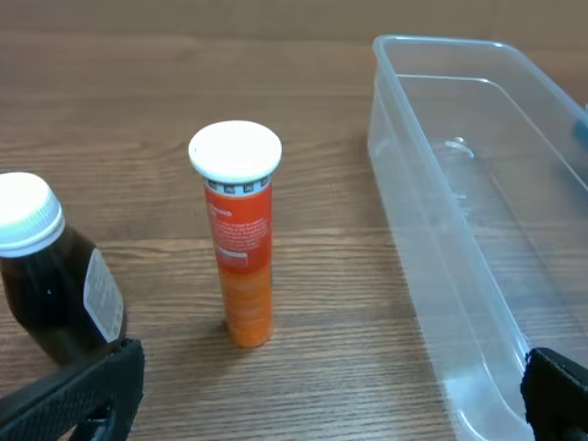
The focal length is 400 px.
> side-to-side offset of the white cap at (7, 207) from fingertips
From here, 122 mm left.
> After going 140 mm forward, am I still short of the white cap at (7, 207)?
nope
